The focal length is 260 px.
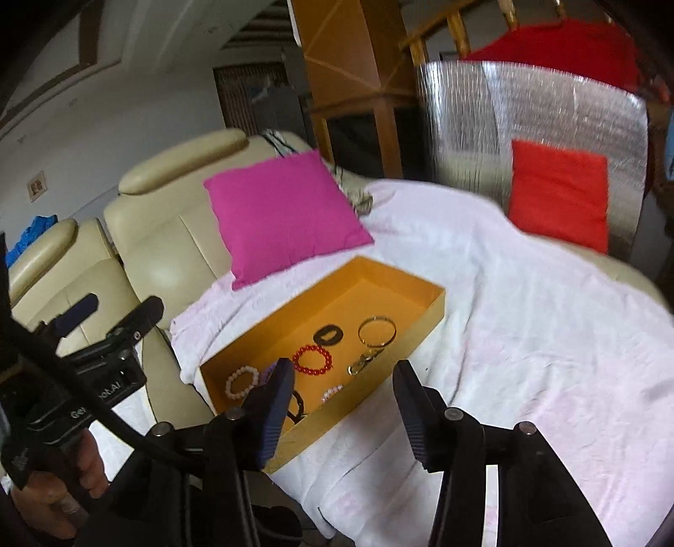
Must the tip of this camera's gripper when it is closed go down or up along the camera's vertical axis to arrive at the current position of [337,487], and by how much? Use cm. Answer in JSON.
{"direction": "down", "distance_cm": 18.6}

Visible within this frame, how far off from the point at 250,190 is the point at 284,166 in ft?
0.436

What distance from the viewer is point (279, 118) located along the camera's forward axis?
3.632 metres

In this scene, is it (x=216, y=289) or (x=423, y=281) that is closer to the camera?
(x=423, y=281)

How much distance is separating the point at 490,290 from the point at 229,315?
550 millimetres

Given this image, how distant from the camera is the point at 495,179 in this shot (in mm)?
874

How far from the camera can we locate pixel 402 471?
23.8 centimetres

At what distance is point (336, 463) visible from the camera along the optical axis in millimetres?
265

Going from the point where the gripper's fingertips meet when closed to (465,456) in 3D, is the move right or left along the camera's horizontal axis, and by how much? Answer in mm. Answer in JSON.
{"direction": "right", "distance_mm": 32}

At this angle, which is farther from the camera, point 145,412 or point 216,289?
point 216,289

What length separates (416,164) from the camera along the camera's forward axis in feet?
3.369

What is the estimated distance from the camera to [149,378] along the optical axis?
1.437ft

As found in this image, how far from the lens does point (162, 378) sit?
0.449m

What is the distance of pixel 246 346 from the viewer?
408mm

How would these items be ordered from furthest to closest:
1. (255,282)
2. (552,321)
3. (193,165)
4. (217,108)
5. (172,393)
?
1. (217,108)
2. (193,165)
3. (255,282)
4. (172,393)
5. (552,321)

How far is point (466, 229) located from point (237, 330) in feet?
1.993

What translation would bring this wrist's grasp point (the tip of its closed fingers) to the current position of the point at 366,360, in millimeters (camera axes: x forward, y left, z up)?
(238, -36, -56)

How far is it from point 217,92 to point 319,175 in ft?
14.189

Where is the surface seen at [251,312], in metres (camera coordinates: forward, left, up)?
(0.541, 0.194, -0.034)

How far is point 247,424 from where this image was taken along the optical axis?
7.2 centimetres

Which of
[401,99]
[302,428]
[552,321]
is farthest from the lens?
[401,99]

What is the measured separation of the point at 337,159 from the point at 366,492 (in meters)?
1.240

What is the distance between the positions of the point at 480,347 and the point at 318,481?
290 millimetres

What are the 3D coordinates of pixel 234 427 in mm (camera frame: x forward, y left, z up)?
(69, 33, -41)

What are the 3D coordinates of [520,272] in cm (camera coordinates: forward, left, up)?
(45.9, -38.5, 5.1)

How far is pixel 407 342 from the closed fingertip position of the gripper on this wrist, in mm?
232

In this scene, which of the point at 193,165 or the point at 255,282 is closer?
the point at 255,282
